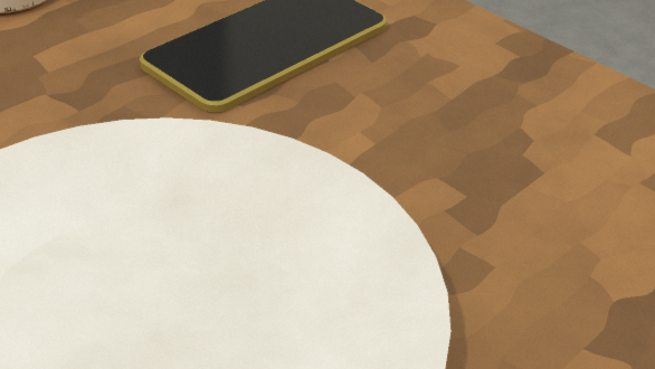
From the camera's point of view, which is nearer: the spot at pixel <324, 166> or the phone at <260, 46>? spot at pixel <324, 166>
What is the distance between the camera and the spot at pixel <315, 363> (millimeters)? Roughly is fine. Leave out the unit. 450
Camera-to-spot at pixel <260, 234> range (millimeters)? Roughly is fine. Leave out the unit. 514
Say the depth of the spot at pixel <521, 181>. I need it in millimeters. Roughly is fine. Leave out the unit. 563
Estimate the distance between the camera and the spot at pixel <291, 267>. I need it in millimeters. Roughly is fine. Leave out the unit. 497
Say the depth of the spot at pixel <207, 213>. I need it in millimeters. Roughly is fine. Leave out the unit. 524
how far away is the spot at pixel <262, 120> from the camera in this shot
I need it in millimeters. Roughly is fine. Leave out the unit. 597
